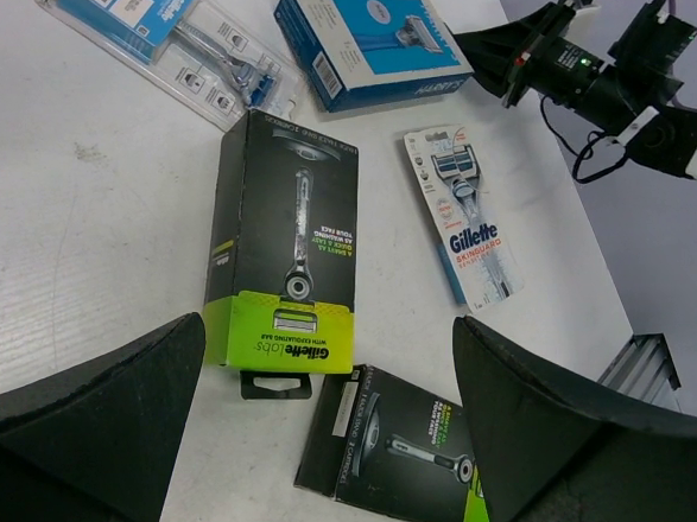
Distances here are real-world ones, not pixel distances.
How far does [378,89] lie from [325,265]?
19.3 centimetres

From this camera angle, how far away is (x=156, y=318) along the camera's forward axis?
0.318m

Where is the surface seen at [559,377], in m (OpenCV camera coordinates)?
(0.042, 0.023, 0.093)

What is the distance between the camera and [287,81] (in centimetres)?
42.4

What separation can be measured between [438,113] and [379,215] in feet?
0.560

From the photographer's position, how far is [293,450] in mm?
355

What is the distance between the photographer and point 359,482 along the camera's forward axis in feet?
1.049

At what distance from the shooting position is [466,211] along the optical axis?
504 mm

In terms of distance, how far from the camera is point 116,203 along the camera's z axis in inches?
12.54

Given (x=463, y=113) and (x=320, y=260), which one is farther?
(x=463, y=113)

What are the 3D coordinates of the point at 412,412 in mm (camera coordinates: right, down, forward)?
(50, 118, 361)

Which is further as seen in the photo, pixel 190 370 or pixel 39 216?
pixel 39 216

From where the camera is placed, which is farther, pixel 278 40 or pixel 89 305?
pixel 278 40

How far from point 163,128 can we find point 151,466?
0.970 feet

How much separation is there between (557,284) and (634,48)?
29.1 cm

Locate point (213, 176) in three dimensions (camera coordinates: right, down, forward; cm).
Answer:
(-10.6, -6.6, 36.4)

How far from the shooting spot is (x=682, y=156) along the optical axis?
0.429m

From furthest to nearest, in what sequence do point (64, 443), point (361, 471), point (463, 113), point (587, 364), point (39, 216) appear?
1. point (587, 364)
2. point (463, 113)
3. point (361, 471)
4. point (39, 216)
5. point (64, 443)

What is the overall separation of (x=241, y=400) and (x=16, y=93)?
253 mm

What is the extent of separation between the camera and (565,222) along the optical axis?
2.177 feet

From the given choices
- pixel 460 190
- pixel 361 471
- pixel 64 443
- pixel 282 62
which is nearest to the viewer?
pixel 64 443

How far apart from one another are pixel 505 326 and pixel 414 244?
0.512 ft

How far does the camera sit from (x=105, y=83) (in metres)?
0.331
